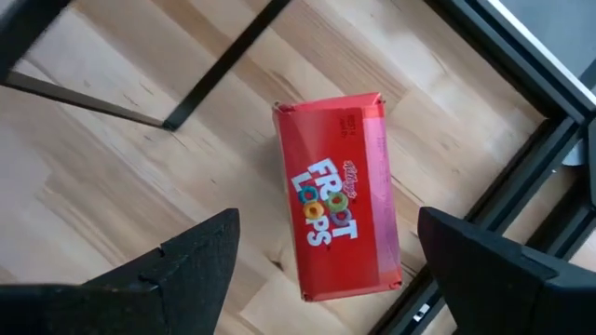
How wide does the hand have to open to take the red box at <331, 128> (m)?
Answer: 0.036m.
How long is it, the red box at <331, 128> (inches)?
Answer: 2.7in.
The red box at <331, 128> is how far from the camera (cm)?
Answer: 10.1cm.
